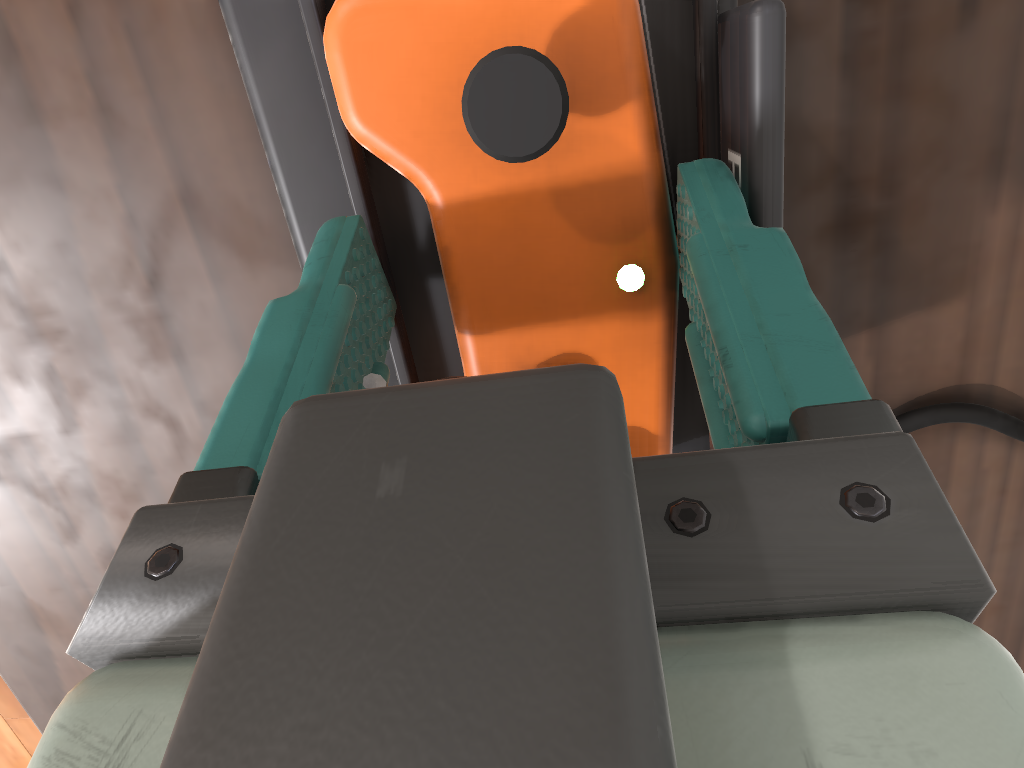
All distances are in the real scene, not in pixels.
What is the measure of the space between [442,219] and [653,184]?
0.047 m

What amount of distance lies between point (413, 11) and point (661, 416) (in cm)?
10.6

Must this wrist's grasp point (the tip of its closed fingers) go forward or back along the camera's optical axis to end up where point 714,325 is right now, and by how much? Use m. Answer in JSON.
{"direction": "back", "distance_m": 0.050}

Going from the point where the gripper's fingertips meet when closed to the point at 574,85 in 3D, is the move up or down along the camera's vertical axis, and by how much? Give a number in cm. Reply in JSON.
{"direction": "up", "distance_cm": 2.6}

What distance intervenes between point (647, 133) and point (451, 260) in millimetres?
51

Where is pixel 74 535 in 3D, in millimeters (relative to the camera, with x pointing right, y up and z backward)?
(-168, -58, -247)

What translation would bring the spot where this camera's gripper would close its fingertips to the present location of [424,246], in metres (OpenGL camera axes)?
(-0.026, 0.002, -0.018)

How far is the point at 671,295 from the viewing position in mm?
150

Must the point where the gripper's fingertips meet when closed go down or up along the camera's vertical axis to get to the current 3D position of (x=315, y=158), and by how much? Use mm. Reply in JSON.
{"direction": "up", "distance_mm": 23}

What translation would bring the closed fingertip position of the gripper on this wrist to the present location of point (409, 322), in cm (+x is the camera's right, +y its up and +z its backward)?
(-3.2, -1.7, -2.8)

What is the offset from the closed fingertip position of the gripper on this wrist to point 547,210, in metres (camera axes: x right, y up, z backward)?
(0.005, 0.004, 0.012)

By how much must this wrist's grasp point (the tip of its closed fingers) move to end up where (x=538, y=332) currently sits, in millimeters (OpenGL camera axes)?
(3, -22, 0)

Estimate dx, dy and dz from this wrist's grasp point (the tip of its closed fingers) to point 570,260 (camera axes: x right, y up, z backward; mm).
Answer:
(10, -6, 8)

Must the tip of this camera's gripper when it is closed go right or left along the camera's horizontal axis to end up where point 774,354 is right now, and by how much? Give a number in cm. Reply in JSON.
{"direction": "right", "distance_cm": 3.6}

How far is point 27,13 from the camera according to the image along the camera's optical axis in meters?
0.169

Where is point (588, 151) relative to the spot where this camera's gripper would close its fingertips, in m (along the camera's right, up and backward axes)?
(0.013, 0.015, 0.018)

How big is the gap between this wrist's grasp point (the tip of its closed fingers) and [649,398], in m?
0.049

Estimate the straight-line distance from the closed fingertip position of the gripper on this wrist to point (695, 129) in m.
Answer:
0.049

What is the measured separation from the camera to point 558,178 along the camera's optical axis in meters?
0.139

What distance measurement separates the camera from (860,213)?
6.94 inches
